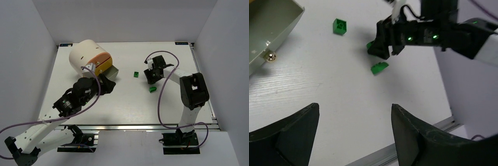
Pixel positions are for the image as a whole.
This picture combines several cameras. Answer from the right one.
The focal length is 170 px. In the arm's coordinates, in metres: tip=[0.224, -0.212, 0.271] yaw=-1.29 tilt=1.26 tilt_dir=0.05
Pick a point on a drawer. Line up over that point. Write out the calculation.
Drawer: pixel (258, 32)
Spot straight below the gripper: (289, 125)
Gap right in the picture: about -0.089 m
Gap up in the picture: about 0.182 m
Picture right, in the arm's axes = (cos(yaw), sin(yaw)) = (cos(-1.29), sin(-1.29)) = (0.277, -0.961)
Picture up, in the arm's axes = (-sin(yaw), cos(yaw)) = (0.961, 0.277)
Move = gap right * picture right + gap up * picture up = -0.089 * (0.277, -0.961) + 0.182 * (0.961, 0.277) = (0.150, 0.136) m
New position = tip + move = (0.224, -0.212) + (0.150, 0.136) = (0.374, -0.076) m
Distance to move = sqrt(0.150^2 + 0.136^2) = 0.202 m
Lined up already (within 0.02 m)? 0.202 >= 0.02, so no
